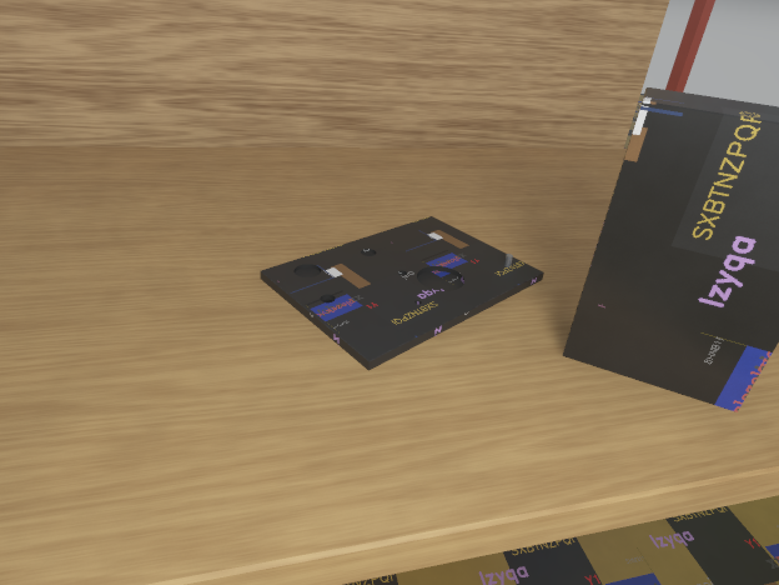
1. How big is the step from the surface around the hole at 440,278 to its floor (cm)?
approximately 0.5 cm
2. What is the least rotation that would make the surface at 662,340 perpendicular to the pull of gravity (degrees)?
approximately 90 deg
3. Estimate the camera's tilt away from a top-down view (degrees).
approximately 57 deg
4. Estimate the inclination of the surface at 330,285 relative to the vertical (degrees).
approximately 90 deg
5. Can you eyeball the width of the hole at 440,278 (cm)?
approximately 4.1 cm
